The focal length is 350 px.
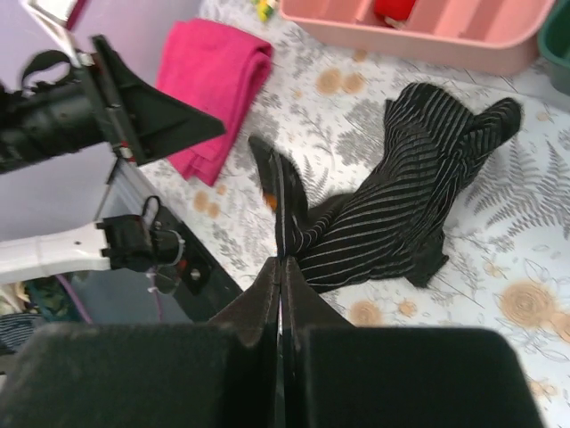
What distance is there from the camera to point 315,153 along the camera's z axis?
0.500 metres

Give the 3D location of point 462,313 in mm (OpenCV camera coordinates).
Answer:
(190, 102, 372)

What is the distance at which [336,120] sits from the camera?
0.486m

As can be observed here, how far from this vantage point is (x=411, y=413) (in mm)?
29

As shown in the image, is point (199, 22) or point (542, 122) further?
point (199, 22)

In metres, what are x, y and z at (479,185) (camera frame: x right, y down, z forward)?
(0.209, -0.035, 0.374)

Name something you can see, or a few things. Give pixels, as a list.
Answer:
- underwear (419, 215)

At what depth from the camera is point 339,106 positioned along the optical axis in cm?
48.5

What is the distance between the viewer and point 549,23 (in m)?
0.281

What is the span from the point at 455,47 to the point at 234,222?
39.0cm

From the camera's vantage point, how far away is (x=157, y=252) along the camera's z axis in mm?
594

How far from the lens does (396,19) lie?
390mm

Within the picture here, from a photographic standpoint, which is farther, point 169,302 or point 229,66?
point 169,302

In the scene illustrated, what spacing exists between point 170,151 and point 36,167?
22.48 inches

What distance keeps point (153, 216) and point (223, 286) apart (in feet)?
0.757

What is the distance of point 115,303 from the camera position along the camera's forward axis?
0.778 metres

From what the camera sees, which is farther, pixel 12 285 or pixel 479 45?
pixel 12 285

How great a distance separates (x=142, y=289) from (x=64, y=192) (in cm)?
29.1
